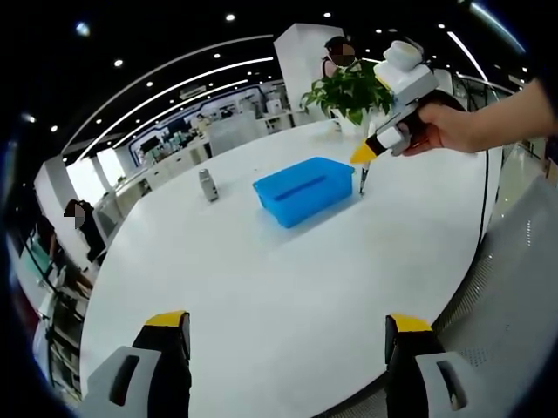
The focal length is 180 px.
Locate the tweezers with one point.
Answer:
[362, 178]

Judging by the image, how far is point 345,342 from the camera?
15.1cm

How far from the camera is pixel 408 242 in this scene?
22.3 cm

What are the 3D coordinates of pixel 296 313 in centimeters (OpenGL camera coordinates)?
(0.9, -9.7, -19.1)

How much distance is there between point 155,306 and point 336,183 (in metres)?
0.384

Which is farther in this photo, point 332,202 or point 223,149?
point 223,149

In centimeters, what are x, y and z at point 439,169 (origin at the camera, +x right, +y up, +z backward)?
(40.3, 15.4, -35.2)

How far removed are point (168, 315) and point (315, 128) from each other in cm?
106.9

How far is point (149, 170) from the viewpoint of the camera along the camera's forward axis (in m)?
1.986

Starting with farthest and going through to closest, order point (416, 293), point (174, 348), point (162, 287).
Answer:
point (162, 287)
point (416, 293)
point (174, 348)

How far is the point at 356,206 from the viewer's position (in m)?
0.311

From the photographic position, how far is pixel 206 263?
0.941 ft

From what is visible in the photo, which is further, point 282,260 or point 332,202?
point 332,202

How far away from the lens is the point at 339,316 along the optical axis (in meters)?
0.175

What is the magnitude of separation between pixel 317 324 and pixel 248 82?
5.792 metres

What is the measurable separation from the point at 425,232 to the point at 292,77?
381.0 cm

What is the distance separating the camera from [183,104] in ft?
12.143

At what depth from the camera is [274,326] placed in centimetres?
18.3
